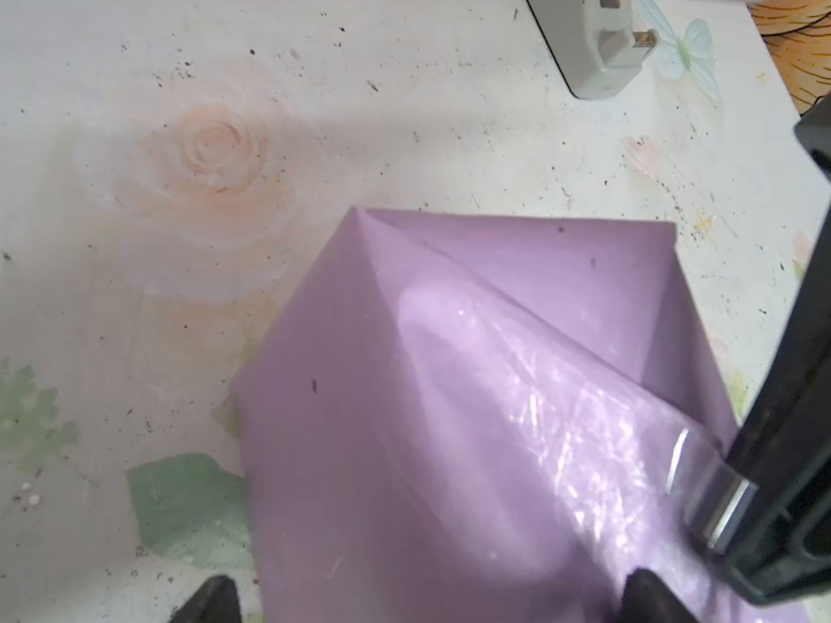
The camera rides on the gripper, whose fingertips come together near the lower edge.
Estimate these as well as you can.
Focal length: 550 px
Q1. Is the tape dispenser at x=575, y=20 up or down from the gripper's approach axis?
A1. up

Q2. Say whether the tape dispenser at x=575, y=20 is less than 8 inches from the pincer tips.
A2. nope

